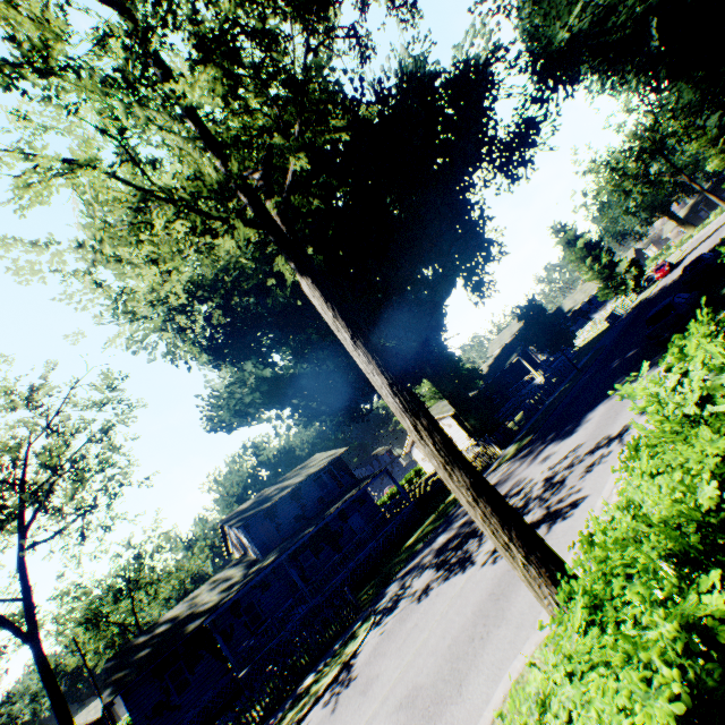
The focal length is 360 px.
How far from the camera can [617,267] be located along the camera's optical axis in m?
50.7

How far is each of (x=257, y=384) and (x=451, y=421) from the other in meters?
24.0

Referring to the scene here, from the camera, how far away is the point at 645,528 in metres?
3.66

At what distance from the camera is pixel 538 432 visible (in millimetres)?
22750

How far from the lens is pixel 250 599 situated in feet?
83.4

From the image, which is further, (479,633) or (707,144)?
(707,144)

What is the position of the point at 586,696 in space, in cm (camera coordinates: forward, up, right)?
(227, -209, 140)

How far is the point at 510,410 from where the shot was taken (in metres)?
44.3

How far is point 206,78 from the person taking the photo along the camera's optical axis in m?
7.21

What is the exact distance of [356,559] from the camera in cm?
2458

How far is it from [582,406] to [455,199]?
18886 mm

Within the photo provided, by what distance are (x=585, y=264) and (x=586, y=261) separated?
1.90m

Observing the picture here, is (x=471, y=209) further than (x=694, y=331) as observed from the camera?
Yes

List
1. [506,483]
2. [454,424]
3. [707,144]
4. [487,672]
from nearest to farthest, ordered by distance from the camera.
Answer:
[487,672] → [506,483] → [454,424] → [707,144]

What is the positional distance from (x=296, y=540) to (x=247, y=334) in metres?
14.2

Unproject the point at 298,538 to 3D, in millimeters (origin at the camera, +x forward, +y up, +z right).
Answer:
(24469, -11890, -4320)

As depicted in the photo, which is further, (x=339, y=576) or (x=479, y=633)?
(x=339, y=576)

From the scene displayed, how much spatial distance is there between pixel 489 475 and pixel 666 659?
21.1m

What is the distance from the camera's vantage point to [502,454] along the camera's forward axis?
24.4m

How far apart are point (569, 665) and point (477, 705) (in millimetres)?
5829

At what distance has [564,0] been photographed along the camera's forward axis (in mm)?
22281

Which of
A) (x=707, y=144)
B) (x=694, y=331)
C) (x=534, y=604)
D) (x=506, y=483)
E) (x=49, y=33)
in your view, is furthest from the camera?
(x=707, y=144)

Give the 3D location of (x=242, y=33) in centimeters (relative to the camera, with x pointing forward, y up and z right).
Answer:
(1184, 1074, -390)
